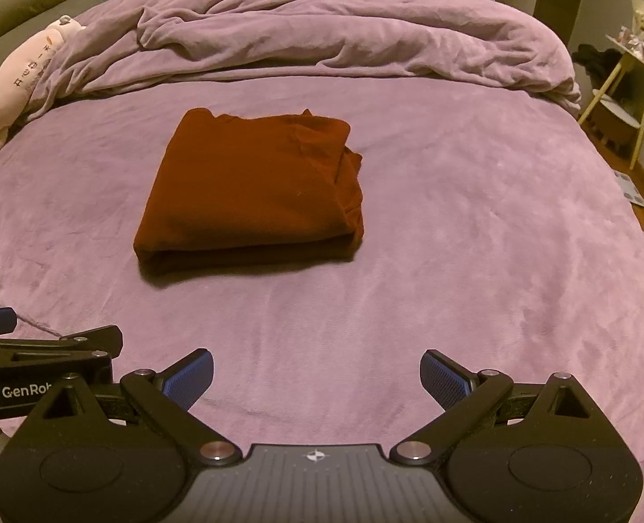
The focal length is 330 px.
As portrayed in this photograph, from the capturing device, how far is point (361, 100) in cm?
52.6

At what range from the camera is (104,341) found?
0.14m

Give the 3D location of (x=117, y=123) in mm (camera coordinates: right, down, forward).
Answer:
(-396, -275, 520)

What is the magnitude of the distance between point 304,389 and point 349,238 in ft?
0.48

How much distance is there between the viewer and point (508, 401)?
0.249ft

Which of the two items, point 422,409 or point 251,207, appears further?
point 251,207

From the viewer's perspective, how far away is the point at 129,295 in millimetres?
297

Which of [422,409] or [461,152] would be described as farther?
[461,152]

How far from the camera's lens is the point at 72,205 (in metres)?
0.39

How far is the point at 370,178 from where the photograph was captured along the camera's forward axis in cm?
39.9

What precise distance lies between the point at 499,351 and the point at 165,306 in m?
0.31

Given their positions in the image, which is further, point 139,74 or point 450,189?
point 139,74

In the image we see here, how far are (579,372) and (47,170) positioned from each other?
83.9 cm

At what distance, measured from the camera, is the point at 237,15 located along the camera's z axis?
23.36 inches

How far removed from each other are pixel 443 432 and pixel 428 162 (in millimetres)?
417

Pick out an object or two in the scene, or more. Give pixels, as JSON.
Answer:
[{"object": "small yellow-legged side table", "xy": [617, 113]}]

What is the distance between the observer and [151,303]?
11.50 inches

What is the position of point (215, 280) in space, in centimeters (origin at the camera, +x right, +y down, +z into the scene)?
(-10.1, 1.8, 30.7)
